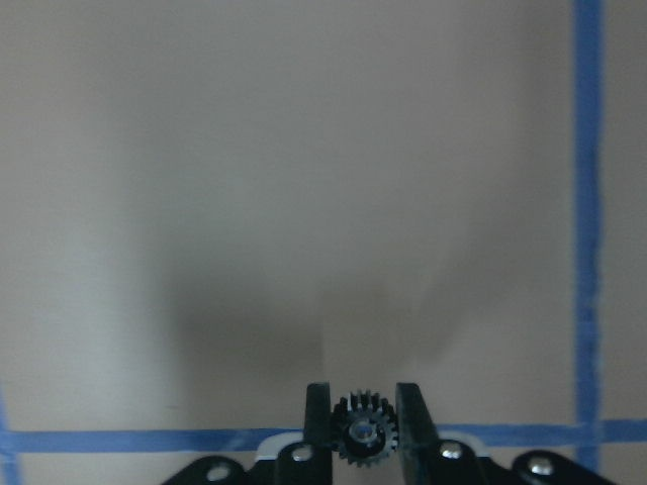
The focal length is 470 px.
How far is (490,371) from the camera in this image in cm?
18.2

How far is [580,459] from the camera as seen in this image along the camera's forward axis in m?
0.186

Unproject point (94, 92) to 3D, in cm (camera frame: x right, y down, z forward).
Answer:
(-8.6, -5.6, 17.3)

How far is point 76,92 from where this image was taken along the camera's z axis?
17.4 cm

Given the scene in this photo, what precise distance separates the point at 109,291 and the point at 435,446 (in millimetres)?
137

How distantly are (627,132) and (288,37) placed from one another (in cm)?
12.3

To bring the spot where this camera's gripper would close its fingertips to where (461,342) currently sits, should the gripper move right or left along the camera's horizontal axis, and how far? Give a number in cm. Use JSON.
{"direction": "right", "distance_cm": 4.0}

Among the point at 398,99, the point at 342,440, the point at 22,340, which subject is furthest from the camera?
the point at 22,340

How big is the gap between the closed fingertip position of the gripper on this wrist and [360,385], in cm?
2.6

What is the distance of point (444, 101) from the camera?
0.166m

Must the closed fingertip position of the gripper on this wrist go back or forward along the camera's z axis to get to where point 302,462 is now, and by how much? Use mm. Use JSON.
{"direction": "back", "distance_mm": 50}

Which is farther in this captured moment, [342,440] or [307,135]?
[307,135]

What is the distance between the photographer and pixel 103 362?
19.2 cm

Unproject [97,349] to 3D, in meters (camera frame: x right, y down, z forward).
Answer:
(-0.093, 0.043, 0.191)

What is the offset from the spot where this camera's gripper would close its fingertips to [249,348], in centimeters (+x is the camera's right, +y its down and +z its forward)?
(-4.3, -1.6, 2.7)

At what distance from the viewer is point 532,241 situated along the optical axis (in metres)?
0.172

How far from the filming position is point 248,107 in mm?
171

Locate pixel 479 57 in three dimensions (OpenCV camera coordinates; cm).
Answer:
(5.3, -6.5, 16.2)

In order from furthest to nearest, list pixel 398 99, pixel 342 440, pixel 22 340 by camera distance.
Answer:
1. pixel 22 340
2. pixel 398 99
3. pixel 342 440

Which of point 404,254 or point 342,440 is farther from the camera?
point 404,254

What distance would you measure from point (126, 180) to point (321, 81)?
8.2 cm

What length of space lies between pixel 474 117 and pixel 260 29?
0.082 meters

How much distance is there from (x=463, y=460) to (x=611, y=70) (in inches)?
5.45

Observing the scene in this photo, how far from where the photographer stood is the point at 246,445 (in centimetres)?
19.4

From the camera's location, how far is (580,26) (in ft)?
0.520

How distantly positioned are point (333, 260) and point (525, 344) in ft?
0.263
